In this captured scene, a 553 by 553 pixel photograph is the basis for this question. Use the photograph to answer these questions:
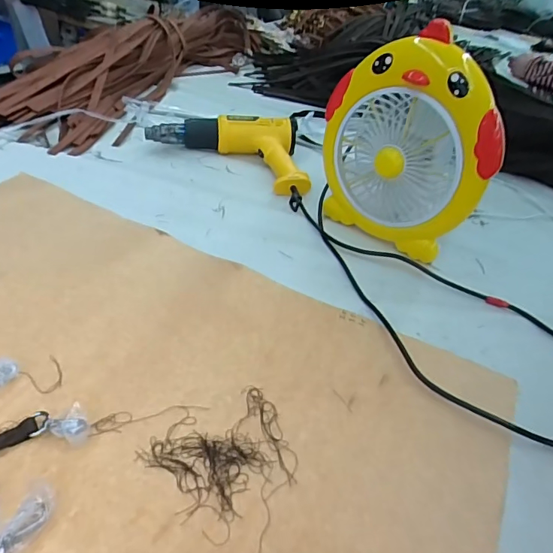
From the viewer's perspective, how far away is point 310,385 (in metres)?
0.476

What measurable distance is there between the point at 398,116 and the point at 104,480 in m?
0.531

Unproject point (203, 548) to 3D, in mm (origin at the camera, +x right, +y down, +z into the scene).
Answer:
(-56, 208, 350)

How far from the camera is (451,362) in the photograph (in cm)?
51.6

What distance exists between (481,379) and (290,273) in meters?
0.268

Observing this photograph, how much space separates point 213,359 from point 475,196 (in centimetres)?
38.2

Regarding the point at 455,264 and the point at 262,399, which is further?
the point at 455,264

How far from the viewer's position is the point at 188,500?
37.4 centimetres

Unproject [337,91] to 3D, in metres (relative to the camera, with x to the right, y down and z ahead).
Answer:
(0.086, -0.260, 0.643)

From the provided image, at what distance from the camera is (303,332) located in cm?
53.3

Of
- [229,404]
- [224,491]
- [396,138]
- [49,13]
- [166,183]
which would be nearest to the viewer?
[224,491]

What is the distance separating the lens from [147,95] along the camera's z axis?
3.541 ft

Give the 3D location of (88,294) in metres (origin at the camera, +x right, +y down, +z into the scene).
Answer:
(-0.225, 0.022, 0.546)

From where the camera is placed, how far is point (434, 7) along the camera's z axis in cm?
223.6

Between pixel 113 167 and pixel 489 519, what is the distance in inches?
28.81

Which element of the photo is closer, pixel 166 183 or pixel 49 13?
pixel 166 183

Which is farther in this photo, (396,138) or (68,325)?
(396,138)

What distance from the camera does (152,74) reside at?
1096mm

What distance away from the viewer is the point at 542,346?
554 mm

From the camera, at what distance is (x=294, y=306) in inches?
22.22

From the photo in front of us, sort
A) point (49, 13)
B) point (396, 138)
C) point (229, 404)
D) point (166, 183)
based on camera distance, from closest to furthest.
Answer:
point (229, 404), point (396, 138), point (166, 183), point (49, 13)

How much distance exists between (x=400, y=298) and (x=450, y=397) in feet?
0.519

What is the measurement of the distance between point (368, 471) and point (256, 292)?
0.251 meters
